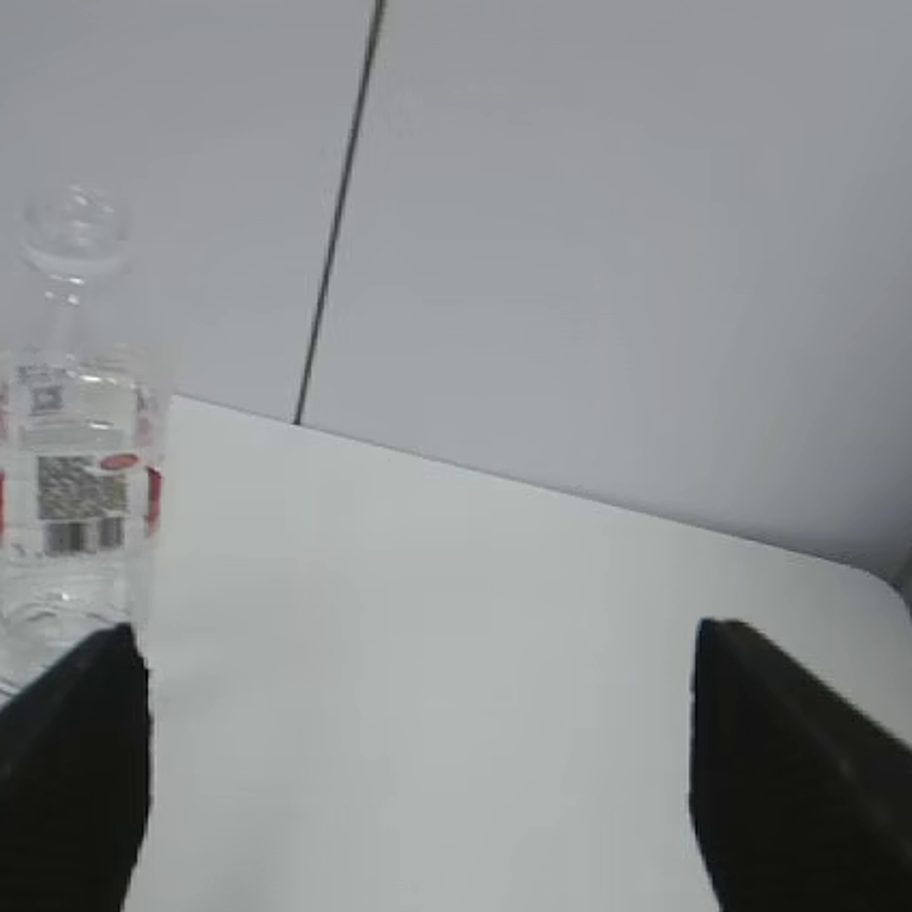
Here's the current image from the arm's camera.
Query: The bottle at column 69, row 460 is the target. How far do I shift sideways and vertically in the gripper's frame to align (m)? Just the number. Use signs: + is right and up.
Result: [-0.108, -0.063]
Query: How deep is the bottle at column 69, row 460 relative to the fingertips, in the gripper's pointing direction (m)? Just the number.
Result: 0.215
